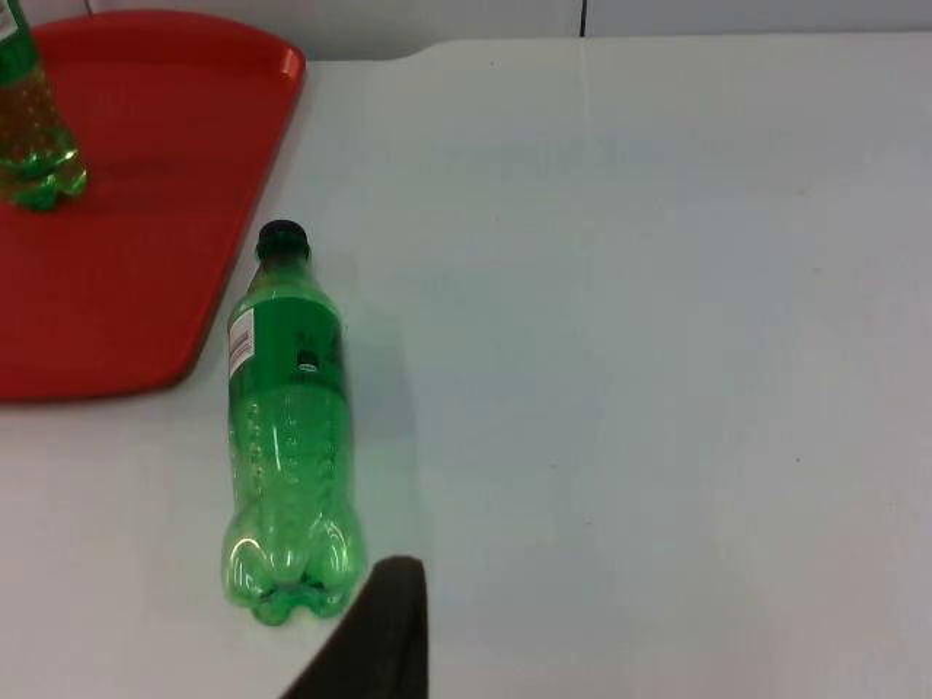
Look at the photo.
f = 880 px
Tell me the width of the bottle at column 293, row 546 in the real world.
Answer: 5.7 centimeters
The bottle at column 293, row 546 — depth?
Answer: 38.2 centimeters
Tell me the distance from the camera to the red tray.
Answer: 66.9 centimeters
